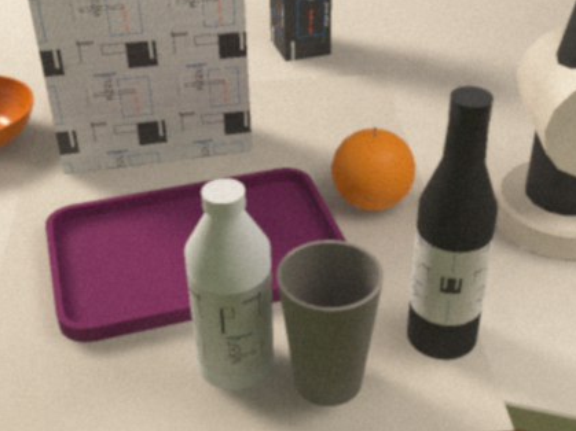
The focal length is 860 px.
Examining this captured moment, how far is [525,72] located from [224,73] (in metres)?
0.31

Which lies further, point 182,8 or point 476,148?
point 182,8

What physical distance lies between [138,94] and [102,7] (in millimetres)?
99

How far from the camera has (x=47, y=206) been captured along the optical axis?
2.919ft

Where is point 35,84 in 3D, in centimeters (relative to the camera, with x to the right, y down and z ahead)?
(-31.6, -16.4, 109.8)

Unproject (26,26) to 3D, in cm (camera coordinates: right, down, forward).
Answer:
(-36.7, -26.6, 123.3)

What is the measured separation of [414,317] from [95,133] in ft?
1.33

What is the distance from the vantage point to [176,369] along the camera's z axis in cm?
70.7

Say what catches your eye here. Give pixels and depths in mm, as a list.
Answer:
- cup [329,332]: 612 mm
- bottle [454,235]: 630 mm

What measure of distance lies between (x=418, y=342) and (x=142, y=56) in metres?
0.40

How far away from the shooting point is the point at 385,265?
806mm

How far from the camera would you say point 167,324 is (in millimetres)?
747

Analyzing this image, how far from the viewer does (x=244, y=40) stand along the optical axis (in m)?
0.89

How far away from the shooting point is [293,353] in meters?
0.65

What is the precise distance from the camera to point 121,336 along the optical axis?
2.424ft

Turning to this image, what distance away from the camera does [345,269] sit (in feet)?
2.18
